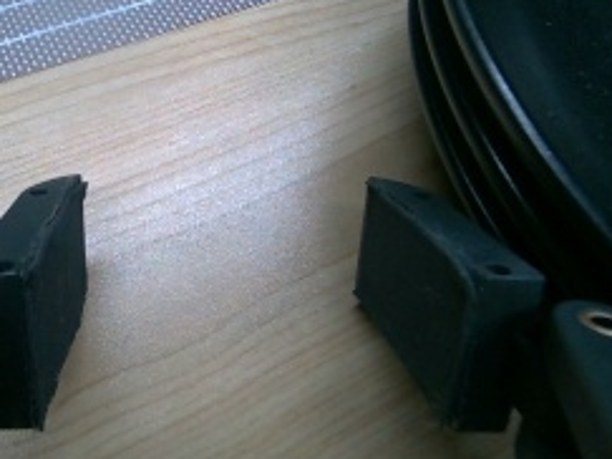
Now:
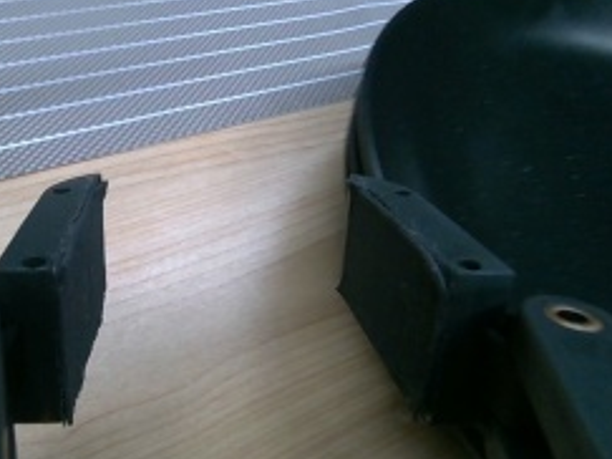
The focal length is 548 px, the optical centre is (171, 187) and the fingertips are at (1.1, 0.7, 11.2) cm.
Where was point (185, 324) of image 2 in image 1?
[204, 256]
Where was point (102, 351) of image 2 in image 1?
[96, 299]
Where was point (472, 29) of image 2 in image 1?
out of view
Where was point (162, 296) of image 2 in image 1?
[173, 223]
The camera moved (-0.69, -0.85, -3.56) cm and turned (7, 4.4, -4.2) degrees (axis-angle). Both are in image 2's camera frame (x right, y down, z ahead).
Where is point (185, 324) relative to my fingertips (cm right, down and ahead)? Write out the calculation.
Match in image 1: (204, 256)
Lens distortion: small
Without the rotation = (204, 256) rotated by (-7, -4.4, 4.2) degrees = (154, 326)
Disparity in x = 154 - 185 = -31 px
Pixels from centre = 154 - 171 = -17 px
Depth = (focal length * move right - pixels from centre * move ahead) / disparity = (548 * (-0.69) - (-17) * (-3.56)) / (-31) = (-378.12 - 60.52) / (-31) = -438.64 / (-31) = 14.1 cm
Right of the camera = (x - centre x) * depth / focal length = (185 - 171) * 14.1 / 548 = 0.4 cm
Down from the camera = (y - centre y) * depth / focal length = (324 - 187) * 14.1 / 548 = 3.5 cm
From the fingertips = (right, down, depth) - fingertips = (0.4, 3.5, 14.1) - (1.1, 0.7, 11.2) = (-0.7, 2.8, 2.9) cm
Would the fingertips close on that exact spot? no
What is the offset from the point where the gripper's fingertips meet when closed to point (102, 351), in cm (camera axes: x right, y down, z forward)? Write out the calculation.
Match in image 1: (96, 299)
Lens distortion: small
Without the rotation = (96, 299) rotated by (-7, -4.4, 4.2) degrees = (38, 365)
Disparity in x = 38 - 102 = -64 px
Pixels from centre = 38 - 171 = -133 px
Depth = (focal length * move right - pixels from centre * move ahead) / disparity = (548 * (-0.69) - (-133) * (-3.56)) / (-64) = (-378.12 - 473.48) / (-64) = -851.6 / (-64) = 13.3 cm
Right of the camera = (x - centre x) * depth / focal length = (102 - 171) * 13.3 / 548 = -1.7 cm
Down from the camera = (y - centre y) * depth / focal length = (351 - 187) * 13.3 / 548 = 4.0 cm
From the fingertips = (right, down, depth) - fingertips = (-1.7, 4.0, 13.3) - (1.1, 0.7, 11.2) = (-2.8, 3.3, 2.1) cm
Would the fingertips close on that exact spot? no
